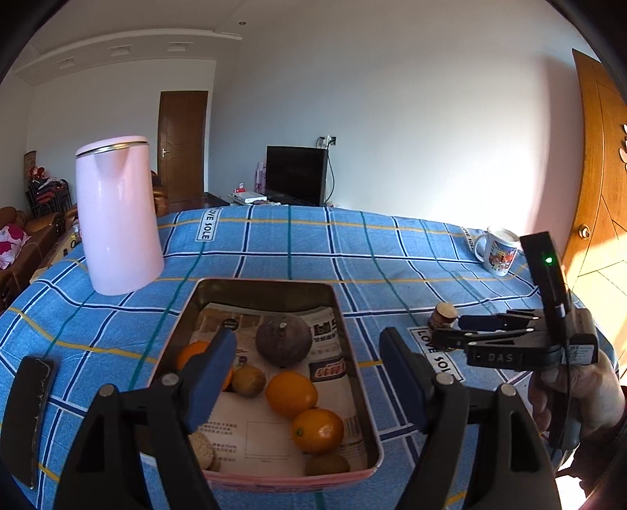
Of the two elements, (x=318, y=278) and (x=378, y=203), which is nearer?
(x=318, y=278)

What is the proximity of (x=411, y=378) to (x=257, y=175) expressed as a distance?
256.1 cm

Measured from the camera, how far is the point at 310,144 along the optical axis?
1824 millimetres

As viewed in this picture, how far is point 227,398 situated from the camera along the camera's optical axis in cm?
16.9

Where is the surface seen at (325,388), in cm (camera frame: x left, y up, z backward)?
(-1.6, -10.4, -18.9)

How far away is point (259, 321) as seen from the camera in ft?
0.855

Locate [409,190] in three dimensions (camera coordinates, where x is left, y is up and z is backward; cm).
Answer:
(-62.3, 46.9, -130.4)

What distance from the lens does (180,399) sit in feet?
0.209

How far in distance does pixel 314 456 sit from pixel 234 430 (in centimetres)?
6.4

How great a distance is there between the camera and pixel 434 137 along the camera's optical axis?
1.070 meters

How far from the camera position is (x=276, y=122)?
2.091 meters

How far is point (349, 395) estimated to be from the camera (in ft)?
0.592

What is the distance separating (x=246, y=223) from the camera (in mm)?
439

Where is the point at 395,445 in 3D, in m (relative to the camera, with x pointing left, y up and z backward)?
(-0.069, -0.137, -0.140)

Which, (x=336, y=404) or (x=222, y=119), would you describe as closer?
(x=336, y=404)

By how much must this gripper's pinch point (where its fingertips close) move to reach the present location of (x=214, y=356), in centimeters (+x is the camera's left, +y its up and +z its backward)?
(3.7, 0.0, 4.4)

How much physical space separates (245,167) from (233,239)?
2.712 m

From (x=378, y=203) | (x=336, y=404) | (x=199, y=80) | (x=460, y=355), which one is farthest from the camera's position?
(x=199, y=80)

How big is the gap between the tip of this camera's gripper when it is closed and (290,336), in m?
0.065

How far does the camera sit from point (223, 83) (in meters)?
2.822

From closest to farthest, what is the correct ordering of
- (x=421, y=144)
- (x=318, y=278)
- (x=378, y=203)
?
(x=318, y=278)
(x=421, y=144)
(x=378, y=203)

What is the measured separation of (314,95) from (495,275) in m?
1.928

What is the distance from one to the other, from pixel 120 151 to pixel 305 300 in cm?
30.0

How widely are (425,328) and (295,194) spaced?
5.765 feet

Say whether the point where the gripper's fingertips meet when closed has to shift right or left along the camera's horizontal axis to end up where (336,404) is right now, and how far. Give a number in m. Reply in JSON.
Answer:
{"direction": "right", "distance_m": 0.024}

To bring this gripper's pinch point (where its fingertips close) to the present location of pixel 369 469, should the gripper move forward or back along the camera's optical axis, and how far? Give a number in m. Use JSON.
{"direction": "back", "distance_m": 0.037}
